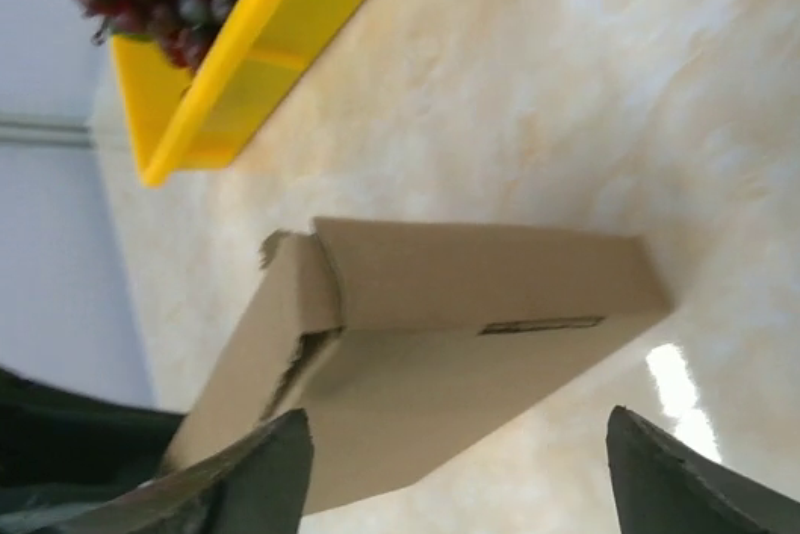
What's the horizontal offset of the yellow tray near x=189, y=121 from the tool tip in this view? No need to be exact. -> Left: 17 centimetres
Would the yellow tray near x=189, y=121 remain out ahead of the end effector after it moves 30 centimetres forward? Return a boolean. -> False
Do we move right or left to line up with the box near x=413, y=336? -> Left
